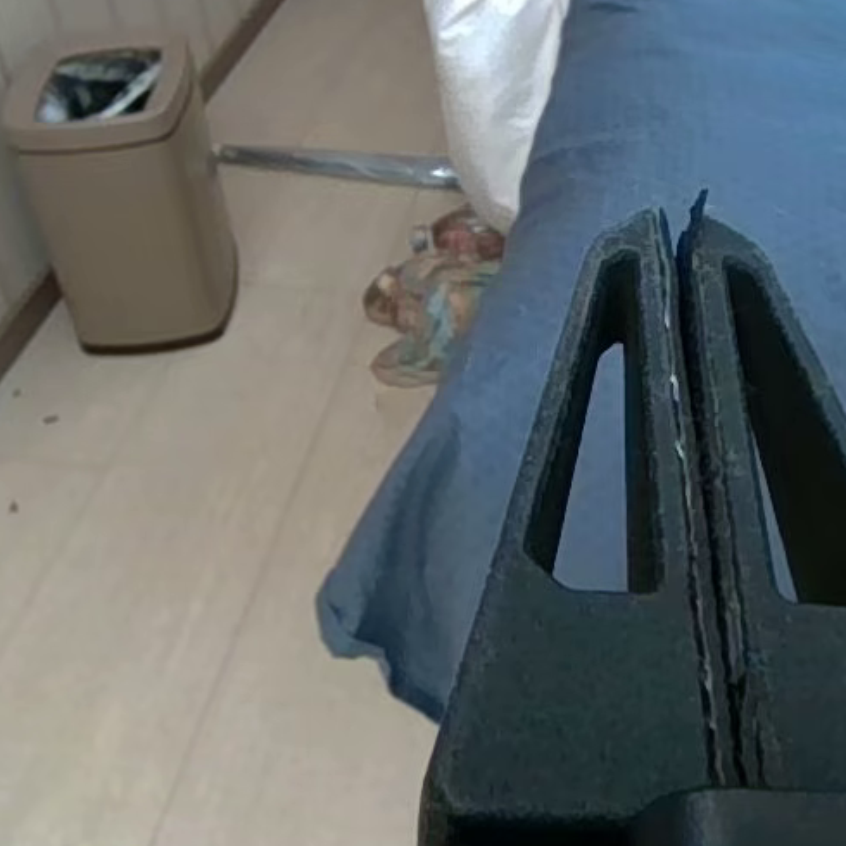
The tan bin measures 18 centimeters across.
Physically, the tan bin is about 33 centimeters in length.
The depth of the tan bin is 107 centimeters.
